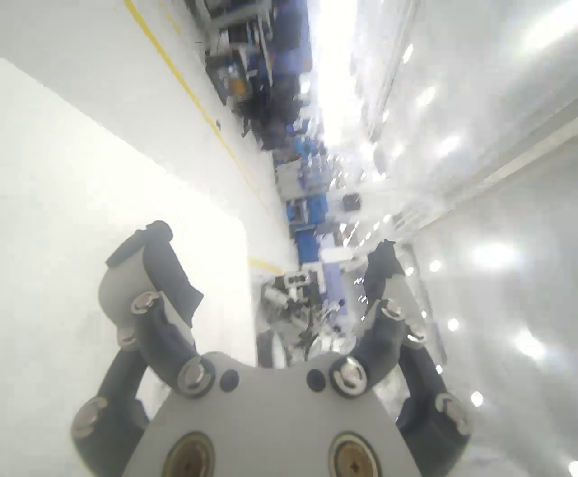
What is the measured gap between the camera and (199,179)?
174.3cm

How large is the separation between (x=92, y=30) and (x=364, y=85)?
6066 millimetres

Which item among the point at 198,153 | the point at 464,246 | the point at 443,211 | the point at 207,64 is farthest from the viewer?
the point at 443,211

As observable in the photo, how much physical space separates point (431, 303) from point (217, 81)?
617.4 cm

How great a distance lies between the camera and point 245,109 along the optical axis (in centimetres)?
301.6

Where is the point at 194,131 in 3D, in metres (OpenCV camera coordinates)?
(-0.740, -0.934, 1.783)

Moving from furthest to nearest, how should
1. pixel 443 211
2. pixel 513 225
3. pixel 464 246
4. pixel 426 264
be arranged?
pixel 426 264, pixel 443 211, pixel 464 246, pixel 513 225

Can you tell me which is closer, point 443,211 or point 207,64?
point 207,64

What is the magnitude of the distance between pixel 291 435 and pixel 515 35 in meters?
5.330

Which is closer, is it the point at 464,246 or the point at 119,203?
the point at 119,203

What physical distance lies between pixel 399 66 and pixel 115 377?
6674 millimetres

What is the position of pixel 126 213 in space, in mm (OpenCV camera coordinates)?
(-259, -40, 344)

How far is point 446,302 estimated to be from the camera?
178.38 inches

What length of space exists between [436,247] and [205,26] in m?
5.952

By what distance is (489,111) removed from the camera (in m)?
3.496

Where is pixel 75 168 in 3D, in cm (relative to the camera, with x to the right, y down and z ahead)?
(-28.1, -9.5, 28.0)

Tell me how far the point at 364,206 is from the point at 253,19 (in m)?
4.643

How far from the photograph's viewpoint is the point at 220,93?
2394 mm

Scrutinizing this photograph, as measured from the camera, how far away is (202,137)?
189.8cm

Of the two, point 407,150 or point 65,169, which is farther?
point 407,150

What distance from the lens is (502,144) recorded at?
3.502 meters

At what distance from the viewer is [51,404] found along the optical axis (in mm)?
214

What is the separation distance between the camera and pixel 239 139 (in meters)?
2.984
